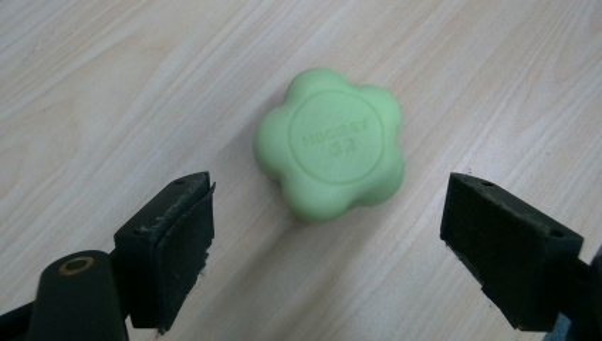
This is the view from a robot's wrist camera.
<question>Not the length, the width: how wide is the green flower-shaped soap bar at 327,149? Use a full sentence.</question>
<answer>A gripper closing on the green flower-shaped soap bar at 327,149 needs an opening of about 5.7 cm.</answer>
<question>Depth estimate for the green flower-shaped soap bar at 327,149, please. Use a full sentence.</question>
<answer>The distance from the camera to the green flower-shaped soap bar at 327,149 is 12.1 cm.</answer>
